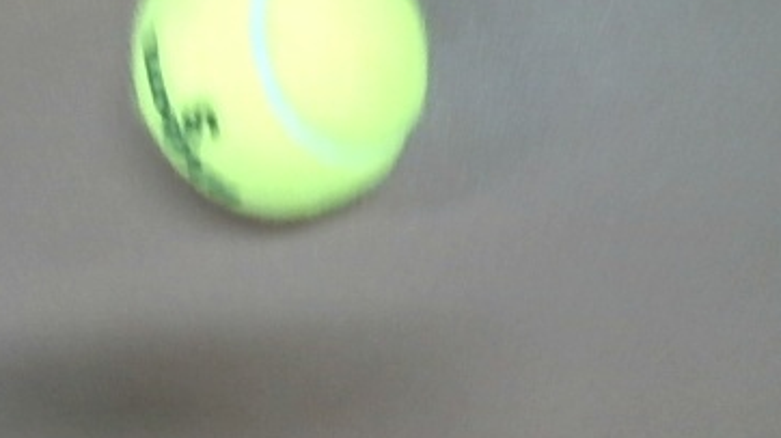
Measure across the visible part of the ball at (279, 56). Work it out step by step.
Real size ~ 6.4 cm
Endpoints: (132, 56), (426, 56)
Apparent size = 426 - 132 = 294 px
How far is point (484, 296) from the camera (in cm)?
22.8
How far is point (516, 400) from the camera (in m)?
0.23
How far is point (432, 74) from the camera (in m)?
0.22
